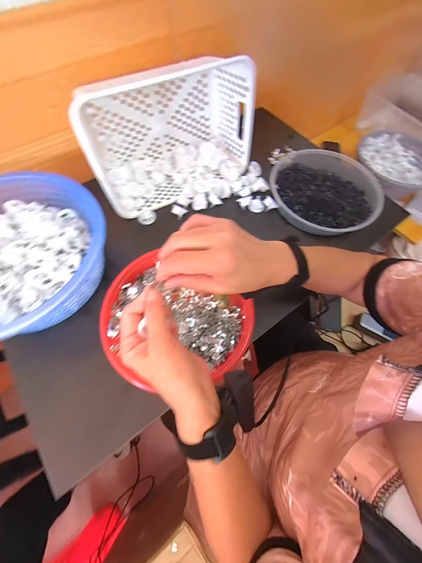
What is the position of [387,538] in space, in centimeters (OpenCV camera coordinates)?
(11.2, 16.2, 14.0)

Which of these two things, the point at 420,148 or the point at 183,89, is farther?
the point at 420,148

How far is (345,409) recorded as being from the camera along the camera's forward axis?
0.797 feet

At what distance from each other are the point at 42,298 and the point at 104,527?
83.5cm

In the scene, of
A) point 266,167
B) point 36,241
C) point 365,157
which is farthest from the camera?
point 365,157

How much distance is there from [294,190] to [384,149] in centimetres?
69.6

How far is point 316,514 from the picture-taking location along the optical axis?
0.18 meters

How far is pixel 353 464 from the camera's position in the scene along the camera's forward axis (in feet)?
0.57

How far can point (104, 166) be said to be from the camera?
0.45 m

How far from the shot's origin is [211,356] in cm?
34.1

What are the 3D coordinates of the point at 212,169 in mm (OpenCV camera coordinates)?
(4, -261, 515)

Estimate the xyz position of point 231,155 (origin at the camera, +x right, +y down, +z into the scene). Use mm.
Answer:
(50, -303, 532)

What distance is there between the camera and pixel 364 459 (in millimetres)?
174

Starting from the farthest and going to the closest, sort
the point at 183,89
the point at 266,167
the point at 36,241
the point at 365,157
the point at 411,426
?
1. the point at 365,157
2. the point at 266,167
3. the point at 183,89
4. the point at 36,241
5. the point at 411,426

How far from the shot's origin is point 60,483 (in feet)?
0.96

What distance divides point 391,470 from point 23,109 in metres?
0.69

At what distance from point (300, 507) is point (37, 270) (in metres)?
0.46

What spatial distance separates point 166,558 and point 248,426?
44.5cm

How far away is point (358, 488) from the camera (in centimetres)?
16.4

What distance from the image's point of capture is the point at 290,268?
25.3 centimetres

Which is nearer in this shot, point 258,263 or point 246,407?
point 258,263

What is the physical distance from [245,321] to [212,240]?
0.20 meters
